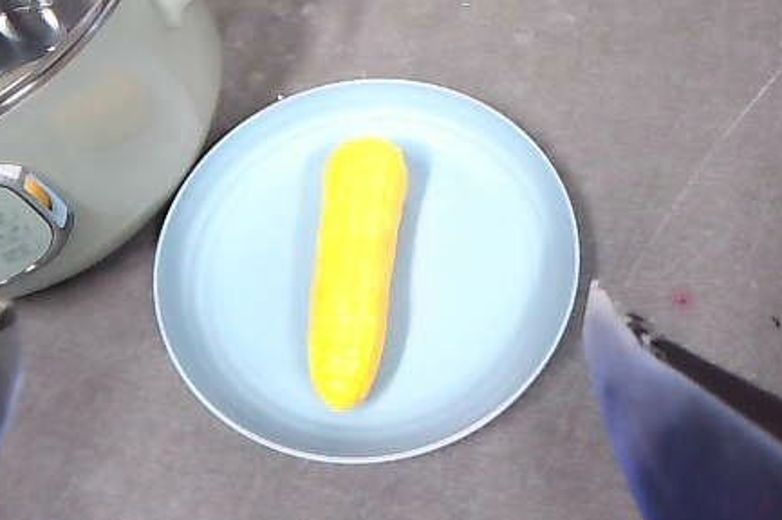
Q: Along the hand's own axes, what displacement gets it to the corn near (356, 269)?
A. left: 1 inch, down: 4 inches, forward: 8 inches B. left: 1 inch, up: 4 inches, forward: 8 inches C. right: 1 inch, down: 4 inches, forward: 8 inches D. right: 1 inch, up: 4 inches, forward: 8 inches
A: C
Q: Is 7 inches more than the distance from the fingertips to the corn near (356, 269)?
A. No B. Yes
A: A
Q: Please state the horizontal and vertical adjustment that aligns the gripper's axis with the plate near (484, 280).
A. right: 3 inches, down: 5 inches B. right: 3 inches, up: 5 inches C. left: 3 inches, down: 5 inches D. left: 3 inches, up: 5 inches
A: A
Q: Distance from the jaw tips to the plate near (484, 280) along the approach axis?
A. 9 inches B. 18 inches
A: A
